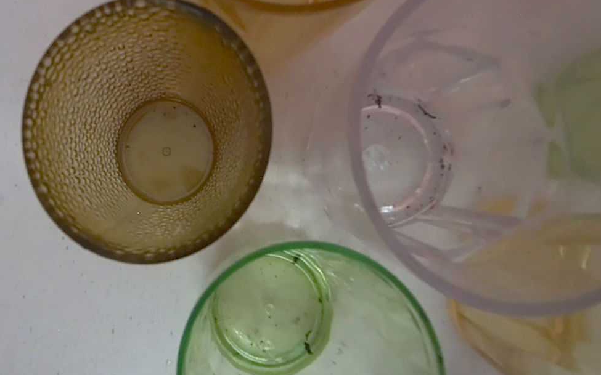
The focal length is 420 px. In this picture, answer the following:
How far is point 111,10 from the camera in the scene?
110 millimetres

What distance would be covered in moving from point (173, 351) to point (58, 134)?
11.4cm

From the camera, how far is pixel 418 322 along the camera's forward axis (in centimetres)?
13.0

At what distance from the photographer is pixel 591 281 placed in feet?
0.42

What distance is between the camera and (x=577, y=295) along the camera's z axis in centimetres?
12.6

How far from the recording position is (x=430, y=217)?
209 millimetres

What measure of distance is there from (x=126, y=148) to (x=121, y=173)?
0.47 inches

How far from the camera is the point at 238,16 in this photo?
0.11 metres

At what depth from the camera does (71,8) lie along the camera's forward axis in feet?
0.58

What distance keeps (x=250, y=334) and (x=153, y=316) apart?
0.150 feet

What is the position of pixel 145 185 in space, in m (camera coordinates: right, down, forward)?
(-0.073, -0.001, 0.183)

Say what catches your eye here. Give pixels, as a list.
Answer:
- brown glass [149, 126]

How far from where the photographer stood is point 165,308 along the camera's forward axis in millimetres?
187

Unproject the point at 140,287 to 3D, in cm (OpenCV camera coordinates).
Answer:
(-7.6, 4.5, 18.5)

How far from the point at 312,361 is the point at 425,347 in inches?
3.21
